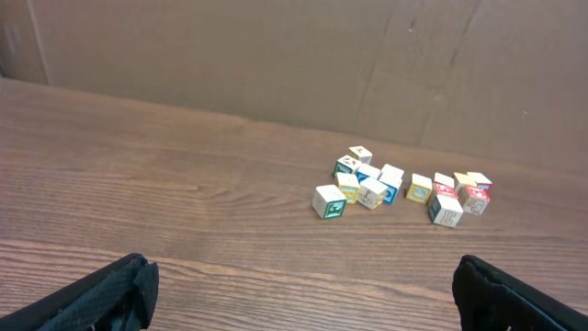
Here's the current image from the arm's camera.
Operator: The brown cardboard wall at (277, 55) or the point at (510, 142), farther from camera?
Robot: The point at (510, 142).
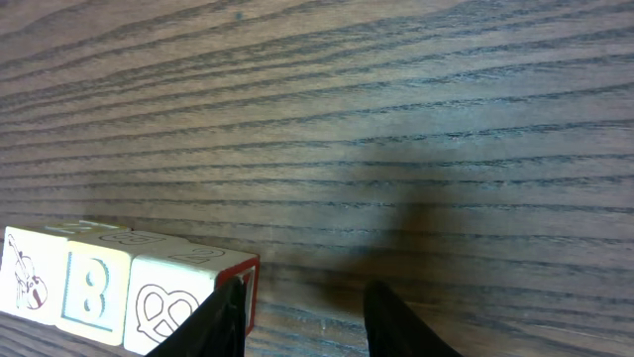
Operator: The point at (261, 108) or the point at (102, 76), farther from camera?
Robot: The point at (102, 76).
